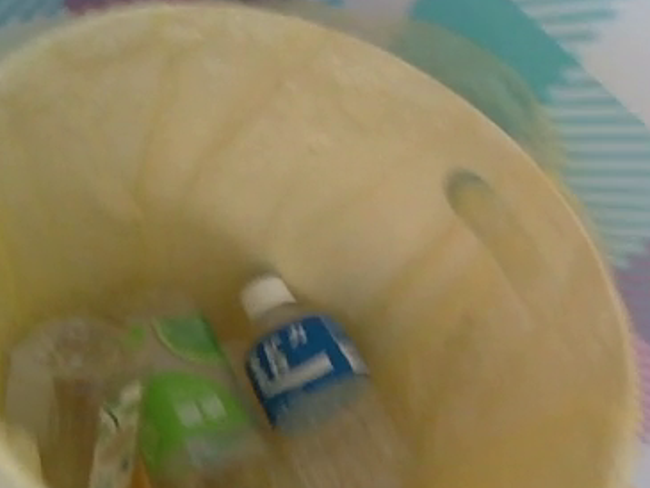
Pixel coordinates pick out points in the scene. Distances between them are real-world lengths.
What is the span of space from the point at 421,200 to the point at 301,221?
7.4cm

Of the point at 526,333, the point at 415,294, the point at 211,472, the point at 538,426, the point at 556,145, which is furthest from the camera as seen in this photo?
the point at 415,294

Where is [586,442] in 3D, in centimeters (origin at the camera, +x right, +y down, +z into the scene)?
(10.2, 7.7, 25.8)

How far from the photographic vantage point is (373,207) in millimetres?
391

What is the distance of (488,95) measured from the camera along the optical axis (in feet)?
1.142

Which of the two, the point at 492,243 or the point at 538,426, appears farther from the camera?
the point at 492,243

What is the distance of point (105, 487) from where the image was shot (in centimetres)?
36.8

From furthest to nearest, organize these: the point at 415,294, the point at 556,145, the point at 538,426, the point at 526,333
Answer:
the point at 415,294 > the point at 556,145 > the point at 526,333 > the point at 538,426

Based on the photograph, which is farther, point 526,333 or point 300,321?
point 300,321

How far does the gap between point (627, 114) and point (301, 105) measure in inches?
6.21

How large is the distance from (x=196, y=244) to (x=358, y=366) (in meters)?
0.118

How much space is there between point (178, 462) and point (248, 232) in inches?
5.32

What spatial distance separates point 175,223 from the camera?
1.308ft

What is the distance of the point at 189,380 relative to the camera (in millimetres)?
376

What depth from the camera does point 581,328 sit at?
11.80 inches

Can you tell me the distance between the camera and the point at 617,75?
1.039 ft

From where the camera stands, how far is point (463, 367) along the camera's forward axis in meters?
0.365

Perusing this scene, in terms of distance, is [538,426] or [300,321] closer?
[538,426]

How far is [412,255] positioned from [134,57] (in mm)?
180

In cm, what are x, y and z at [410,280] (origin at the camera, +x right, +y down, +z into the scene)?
(5.0, 2.1, 40.2)

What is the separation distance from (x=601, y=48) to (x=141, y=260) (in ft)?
0.843

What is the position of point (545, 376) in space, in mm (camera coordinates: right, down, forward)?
(100, 60, 305)

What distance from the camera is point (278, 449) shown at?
401 mm
